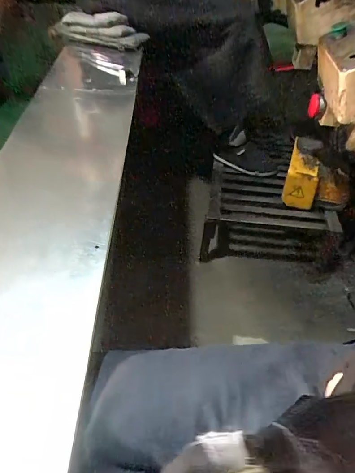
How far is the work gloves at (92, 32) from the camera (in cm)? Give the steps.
Edges: (58, 21), (149, 37)
Physical span ≈ 25.7 cm
Span in pixels = sqrt((149 - 58)^2 + (37 - 21)^2) = 92 px
Focal length ≈ 330 px
Depth = focal length * physical span / span in pixels = 330 * 25.7 / 92 = 92.2 cm
